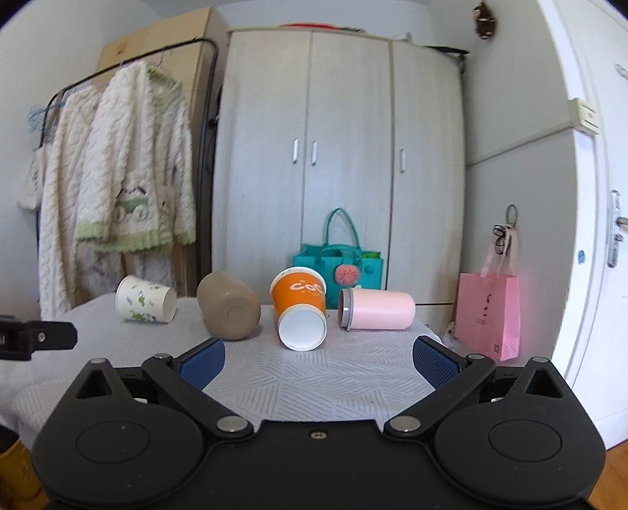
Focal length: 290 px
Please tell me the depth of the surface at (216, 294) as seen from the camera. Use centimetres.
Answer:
Roughly 35.8 cm from the viewpoint.
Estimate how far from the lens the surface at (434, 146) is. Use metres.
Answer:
Somewhere near 1.079 m.
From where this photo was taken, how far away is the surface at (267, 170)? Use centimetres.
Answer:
104.9 cm, roughly.
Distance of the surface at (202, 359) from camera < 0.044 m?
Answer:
no
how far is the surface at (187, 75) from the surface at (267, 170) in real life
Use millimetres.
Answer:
approx 657 mm
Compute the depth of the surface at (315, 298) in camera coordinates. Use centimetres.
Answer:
Roughly 37.8 cm.
